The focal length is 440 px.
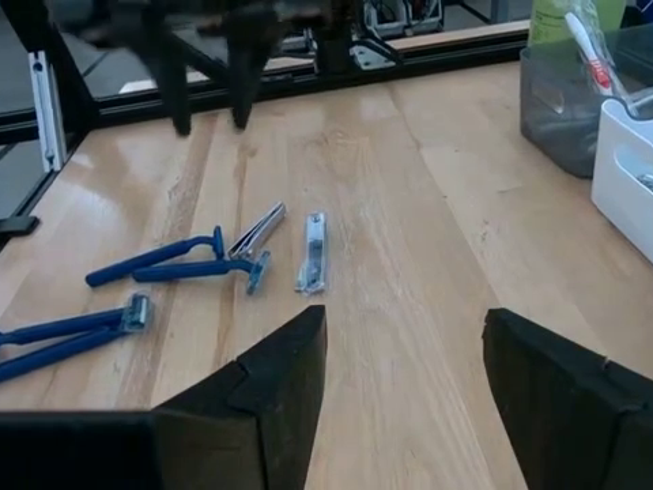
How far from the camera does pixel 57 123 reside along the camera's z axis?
57.7 cm

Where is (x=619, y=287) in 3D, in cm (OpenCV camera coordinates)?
(20.2, 3.0, 28.8)

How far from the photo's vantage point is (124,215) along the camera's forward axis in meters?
0.46

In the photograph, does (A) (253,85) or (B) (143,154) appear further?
(B) (143,154)

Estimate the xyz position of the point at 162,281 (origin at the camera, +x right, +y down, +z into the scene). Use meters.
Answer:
(-0.130, 0.029, 0.364)

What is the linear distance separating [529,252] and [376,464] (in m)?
0.20

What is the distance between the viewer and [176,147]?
564 millimetres

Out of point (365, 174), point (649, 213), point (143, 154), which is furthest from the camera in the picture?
point (143, 154)

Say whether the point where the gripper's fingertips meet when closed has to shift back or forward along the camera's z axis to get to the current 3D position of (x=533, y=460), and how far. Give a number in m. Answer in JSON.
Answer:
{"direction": "back", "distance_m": 0.030}

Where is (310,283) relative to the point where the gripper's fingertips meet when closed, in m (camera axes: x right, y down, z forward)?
(-0.030, 0.010, 0.226)

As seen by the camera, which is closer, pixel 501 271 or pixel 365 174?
pixel 501 271

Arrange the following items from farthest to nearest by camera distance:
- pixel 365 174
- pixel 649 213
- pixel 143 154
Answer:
pixel 143 154 > pixel 365 174 > pixel 649 213

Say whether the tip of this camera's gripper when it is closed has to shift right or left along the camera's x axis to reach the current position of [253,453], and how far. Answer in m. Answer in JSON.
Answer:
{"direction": "left", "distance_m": 0.028}

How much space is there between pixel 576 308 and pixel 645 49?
0.35m

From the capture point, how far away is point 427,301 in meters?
0.31

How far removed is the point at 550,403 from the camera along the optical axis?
0.07 meters

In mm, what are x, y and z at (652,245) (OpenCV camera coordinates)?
(229, 0, 292)

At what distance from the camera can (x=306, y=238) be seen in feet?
1.21

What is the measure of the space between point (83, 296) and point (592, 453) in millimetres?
389

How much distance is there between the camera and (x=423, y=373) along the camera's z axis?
265 mm

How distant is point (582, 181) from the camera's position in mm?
384

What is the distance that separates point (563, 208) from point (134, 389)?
35.4 cm

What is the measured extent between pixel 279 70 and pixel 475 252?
449 millimetres

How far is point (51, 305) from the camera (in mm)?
368

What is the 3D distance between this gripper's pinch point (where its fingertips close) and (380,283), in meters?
0.22

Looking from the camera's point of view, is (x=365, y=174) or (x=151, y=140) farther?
(x=151, y=140)

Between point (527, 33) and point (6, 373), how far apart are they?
0.73 metres
